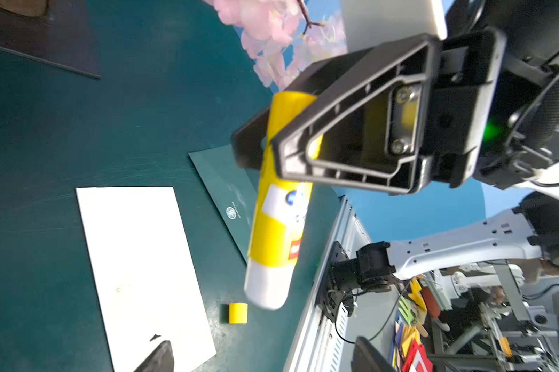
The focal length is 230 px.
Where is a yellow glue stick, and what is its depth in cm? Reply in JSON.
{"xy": [283, 199], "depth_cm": 11.0}
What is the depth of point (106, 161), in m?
0.276
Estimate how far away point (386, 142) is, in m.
0.125
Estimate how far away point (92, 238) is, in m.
0.243
